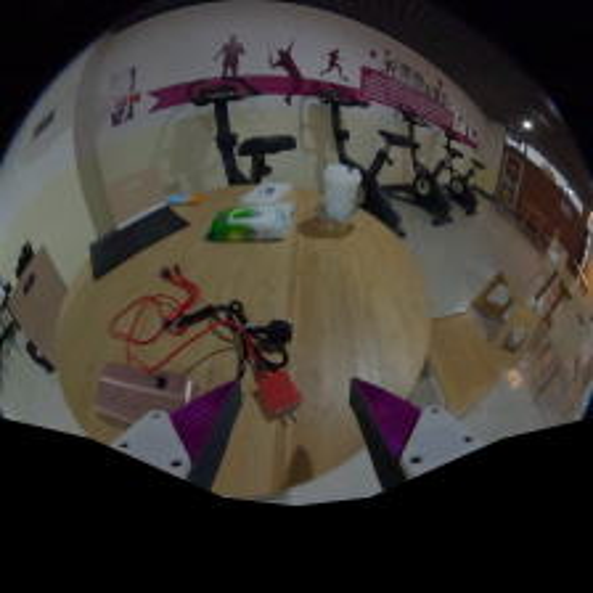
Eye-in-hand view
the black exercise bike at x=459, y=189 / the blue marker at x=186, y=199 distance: 4.308 m.
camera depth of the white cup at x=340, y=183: 0.463 m.
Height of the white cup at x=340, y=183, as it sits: 0.153 m.
